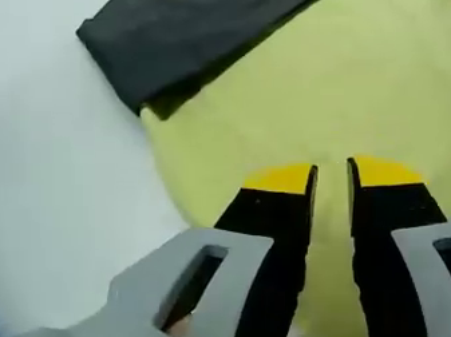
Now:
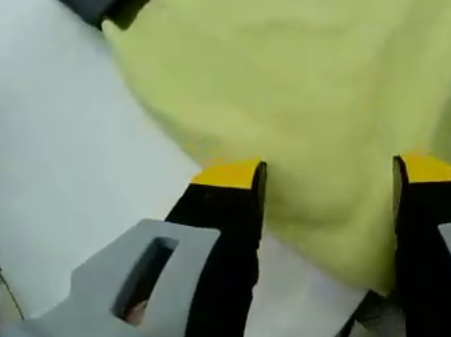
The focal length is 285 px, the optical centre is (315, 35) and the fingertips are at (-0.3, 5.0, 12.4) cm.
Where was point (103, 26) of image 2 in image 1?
[142, 113]
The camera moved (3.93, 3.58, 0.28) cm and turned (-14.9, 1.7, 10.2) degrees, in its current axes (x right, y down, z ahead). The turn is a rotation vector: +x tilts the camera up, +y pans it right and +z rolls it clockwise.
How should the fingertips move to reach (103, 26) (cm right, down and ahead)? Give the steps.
In image 1: (142, 113)
Lens distortion: too large to triangulate
Depth ≈ 16.3 cm
Right of the camera ≈ -15.2 cm
Down from the camera ≈ -0.7 cm
From the fingertips = (right, down, depth) - fingertips = (-15.2, -0.7, 16.3) - (-0.3, 5.0, 12.4) = (-14.9, -5.7, 3.9) cm
Would the fingertips close on that exact spot? no
